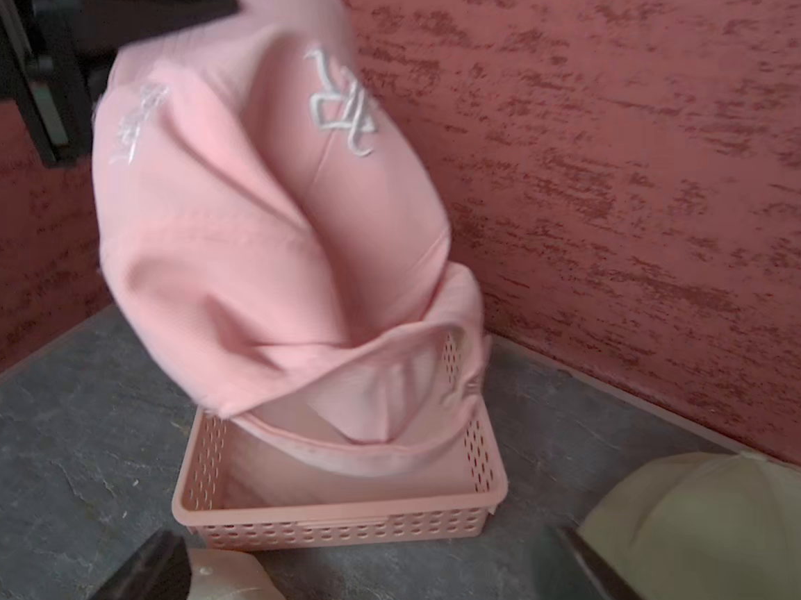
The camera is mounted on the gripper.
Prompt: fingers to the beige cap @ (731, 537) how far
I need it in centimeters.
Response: It measures 34.7cm.

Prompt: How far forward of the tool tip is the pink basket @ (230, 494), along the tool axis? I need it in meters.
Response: That'd be 0.252m.

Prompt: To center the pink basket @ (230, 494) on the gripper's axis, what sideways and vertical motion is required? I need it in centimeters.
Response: It's 11.9cm to the left and 27.1cm down.

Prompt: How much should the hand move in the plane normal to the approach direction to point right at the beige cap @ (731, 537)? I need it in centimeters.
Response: The gripper should go 25.0cm to the right and 18.9cm down.

